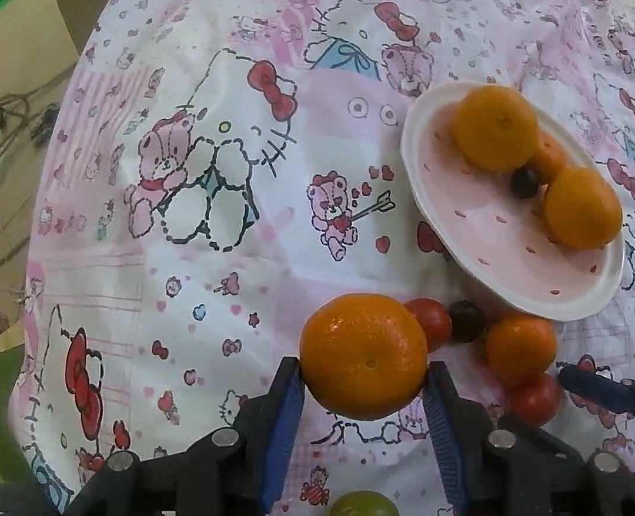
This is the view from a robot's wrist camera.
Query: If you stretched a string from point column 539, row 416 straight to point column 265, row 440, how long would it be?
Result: 0.172 m
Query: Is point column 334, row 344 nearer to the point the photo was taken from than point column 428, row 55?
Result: Yes
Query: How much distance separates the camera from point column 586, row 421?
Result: 0.175 m
